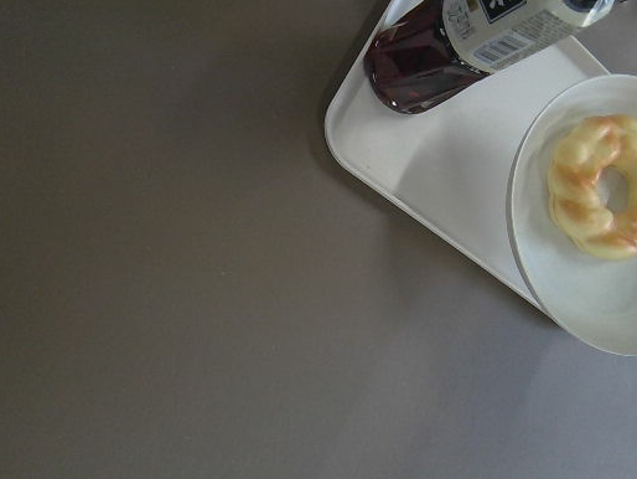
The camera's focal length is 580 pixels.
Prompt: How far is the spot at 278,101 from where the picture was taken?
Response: 406 millimetres.

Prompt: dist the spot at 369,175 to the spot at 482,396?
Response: 198 millimetres.

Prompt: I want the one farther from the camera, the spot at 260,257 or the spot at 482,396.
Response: The spot at 482,396.

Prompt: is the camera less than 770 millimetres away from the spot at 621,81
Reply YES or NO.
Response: YES.

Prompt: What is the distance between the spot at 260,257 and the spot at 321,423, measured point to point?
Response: 125 millimetres.

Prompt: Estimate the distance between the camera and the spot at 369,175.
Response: 427 millimetres.

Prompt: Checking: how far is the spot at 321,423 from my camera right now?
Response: 402 millimetres.

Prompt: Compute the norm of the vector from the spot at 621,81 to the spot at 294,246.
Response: 262 millimetres.

